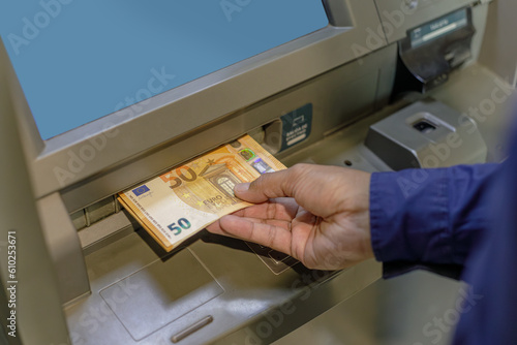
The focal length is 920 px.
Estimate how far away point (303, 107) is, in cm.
84.2
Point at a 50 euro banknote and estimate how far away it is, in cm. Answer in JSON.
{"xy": [198, 191], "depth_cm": 79.1}
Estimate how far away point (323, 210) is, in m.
0.771
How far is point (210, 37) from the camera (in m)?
0.778
